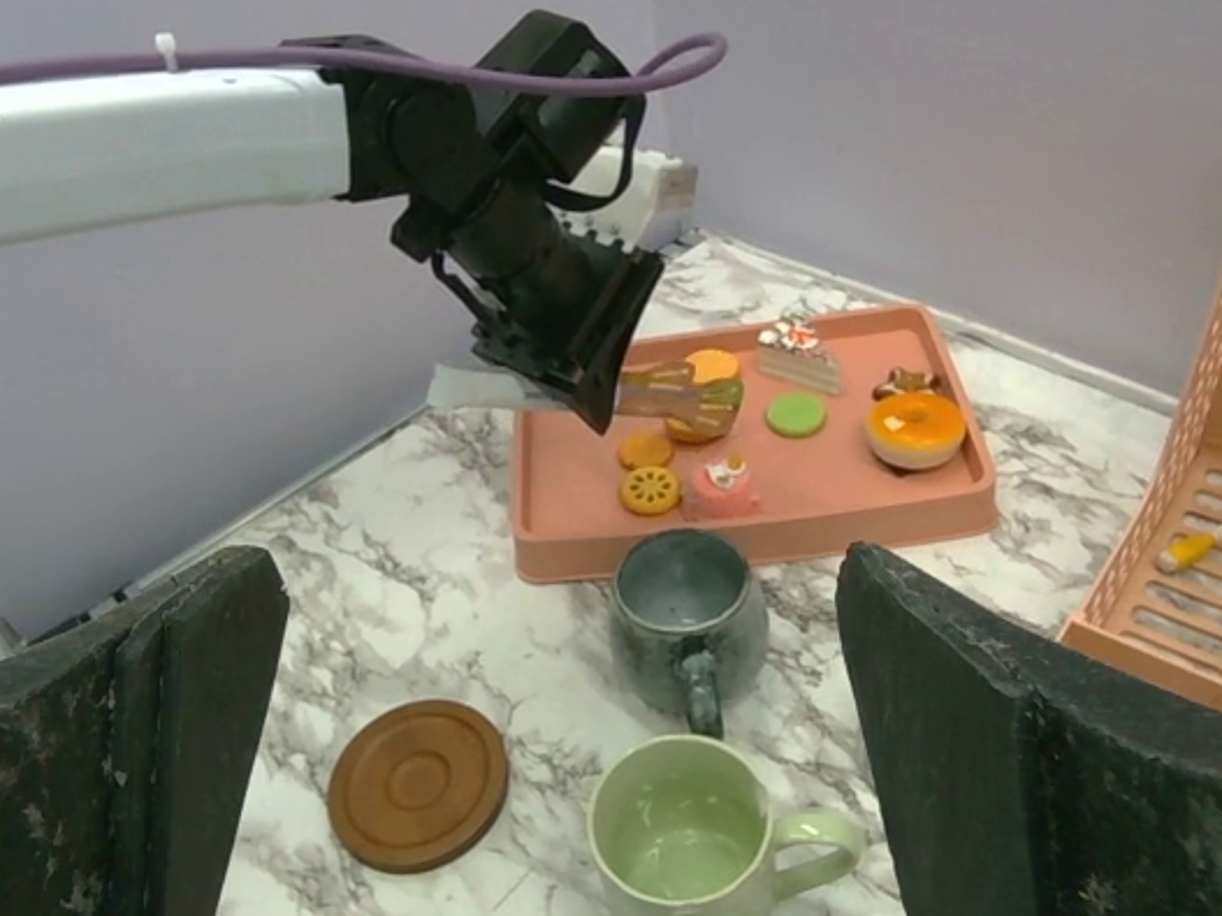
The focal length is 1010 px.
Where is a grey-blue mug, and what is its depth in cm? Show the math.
Pixel: (689, 611)
Edge pixels: (643, 700), (732, 542)
Apparent size = sqrt((732 - 643)^2 + (700 - 542)^2) = 181 px
Real size: about 10.6 cm
Distance from the camera = focal length * real size / apparent size = 1010 * 10.6 / 181 = 59.1 cm
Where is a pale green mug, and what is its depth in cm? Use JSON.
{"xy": [689, 838], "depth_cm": 52.4}
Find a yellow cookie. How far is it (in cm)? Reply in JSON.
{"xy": [648, 490], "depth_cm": 72.5}
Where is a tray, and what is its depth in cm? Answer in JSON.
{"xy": [840, 502], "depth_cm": 70.3}
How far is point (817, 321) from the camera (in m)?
0.840
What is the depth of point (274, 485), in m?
0.877
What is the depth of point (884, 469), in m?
0.719
